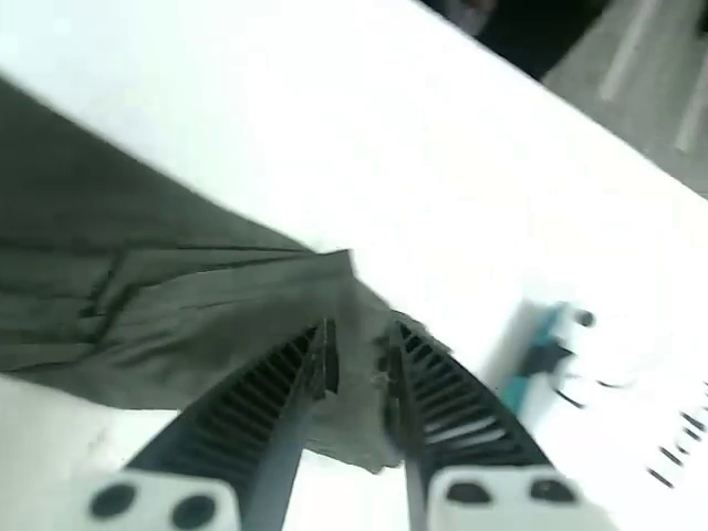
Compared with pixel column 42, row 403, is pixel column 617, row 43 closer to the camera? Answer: No
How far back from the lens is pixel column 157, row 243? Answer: 26.0 centimeters
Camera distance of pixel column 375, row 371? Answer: 27.4 centimeters
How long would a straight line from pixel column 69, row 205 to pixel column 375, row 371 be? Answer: 18.0 centimeters
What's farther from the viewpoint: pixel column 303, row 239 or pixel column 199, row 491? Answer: Pixel column 303, row 239
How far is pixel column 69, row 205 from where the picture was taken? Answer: 25.5 centimeters
